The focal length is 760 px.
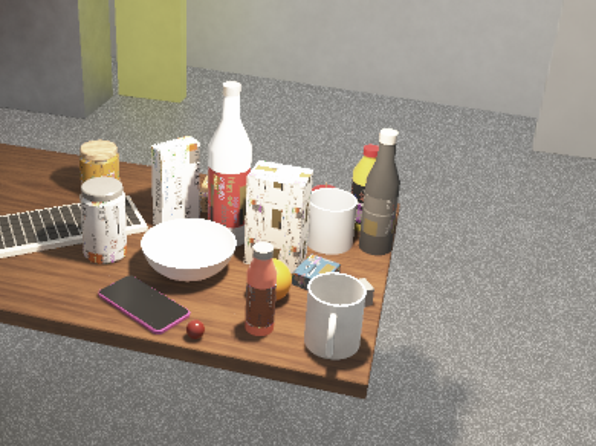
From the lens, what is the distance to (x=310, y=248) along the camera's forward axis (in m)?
1.406

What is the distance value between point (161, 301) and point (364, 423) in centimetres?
109.2

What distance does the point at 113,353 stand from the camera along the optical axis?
231.3cm

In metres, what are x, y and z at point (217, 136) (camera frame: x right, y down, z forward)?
(-0.139, -0.149, 1.301)

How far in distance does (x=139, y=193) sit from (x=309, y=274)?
17.87 inches

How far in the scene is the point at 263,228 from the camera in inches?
51.26

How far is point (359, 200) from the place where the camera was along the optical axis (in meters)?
1.441

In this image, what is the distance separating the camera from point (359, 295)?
1158mm

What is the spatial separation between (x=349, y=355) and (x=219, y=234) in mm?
342

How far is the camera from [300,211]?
1.267 meters

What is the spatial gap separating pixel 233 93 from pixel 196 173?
211 mm

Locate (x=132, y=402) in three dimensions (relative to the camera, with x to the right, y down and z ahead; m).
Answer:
(-0.464, 0.500, 2.146)

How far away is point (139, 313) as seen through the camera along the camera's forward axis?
3.908ft

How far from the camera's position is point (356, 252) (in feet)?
4.609
